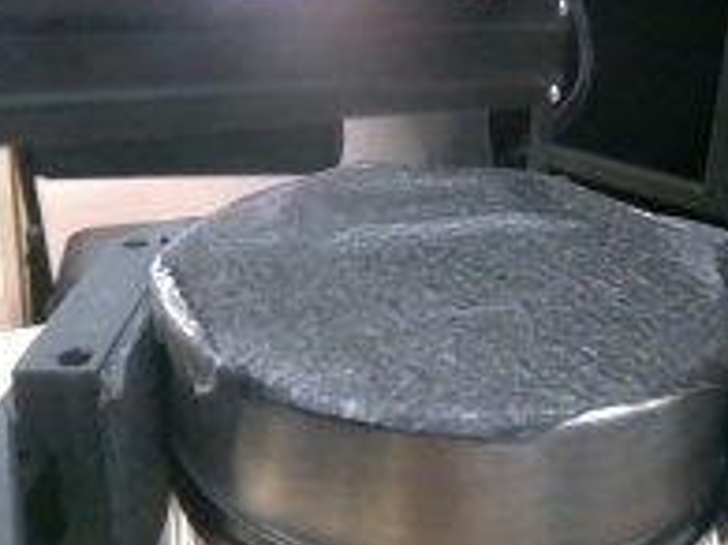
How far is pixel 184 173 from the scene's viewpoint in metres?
1.120

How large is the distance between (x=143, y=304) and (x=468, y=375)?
3.5cm

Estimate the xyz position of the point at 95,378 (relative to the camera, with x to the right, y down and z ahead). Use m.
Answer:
(-0.023, 0.009, 0.070)

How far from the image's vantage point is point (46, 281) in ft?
4.454

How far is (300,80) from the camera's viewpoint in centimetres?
33.5

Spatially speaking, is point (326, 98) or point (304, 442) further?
point (326, 98)

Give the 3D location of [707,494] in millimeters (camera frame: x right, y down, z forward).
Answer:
(31, 20, 76)

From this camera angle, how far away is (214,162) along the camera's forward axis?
1137 millimetres

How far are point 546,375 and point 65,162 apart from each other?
3.561ft

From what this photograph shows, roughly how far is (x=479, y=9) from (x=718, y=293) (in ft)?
1.067

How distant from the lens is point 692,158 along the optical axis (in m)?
1.443

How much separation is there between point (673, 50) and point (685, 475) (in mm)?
1513

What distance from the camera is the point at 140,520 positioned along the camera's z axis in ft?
0.257

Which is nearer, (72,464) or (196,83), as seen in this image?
(72,464)

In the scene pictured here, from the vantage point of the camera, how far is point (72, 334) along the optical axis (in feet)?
0.248

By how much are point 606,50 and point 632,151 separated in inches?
7.93

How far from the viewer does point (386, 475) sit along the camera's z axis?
0.210ft

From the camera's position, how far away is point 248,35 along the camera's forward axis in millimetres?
320

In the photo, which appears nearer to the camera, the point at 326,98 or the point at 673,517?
the point at 673,517

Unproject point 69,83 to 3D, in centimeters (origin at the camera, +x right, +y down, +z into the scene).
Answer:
(-10.7, -6.9, 28.9)
